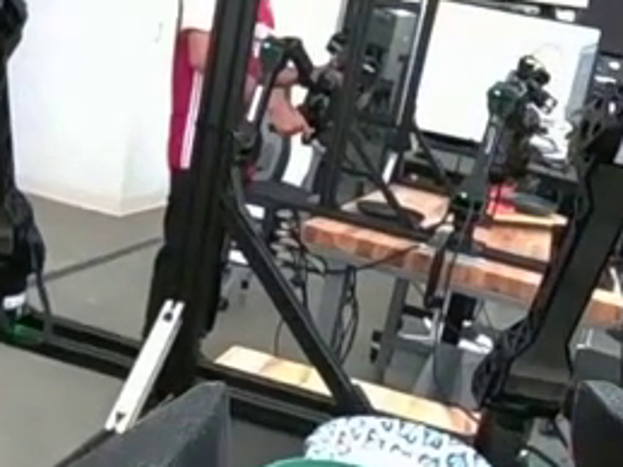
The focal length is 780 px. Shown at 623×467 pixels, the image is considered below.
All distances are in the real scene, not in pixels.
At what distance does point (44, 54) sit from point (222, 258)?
13.026 ft

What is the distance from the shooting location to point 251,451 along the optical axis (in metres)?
0.822

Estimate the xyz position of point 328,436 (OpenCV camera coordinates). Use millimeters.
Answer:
(18, 210, 797)

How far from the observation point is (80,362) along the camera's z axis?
0.991 metres

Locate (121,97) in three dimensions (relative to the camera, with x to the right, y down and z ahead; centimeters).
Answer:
(-103.6, -73.5, 444.5)

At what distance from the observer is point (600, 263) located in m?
0.672

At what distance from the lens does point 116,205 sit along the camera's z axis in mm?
4555

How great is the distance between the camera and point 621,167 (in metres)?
0.614

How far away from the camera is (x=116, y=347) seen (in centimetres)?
99.7

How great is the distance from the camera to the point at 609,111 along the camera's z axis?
0.598 meters

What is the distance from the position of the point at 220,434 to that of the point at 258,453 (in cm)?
75.3

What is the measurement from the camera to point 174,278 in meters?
0.898
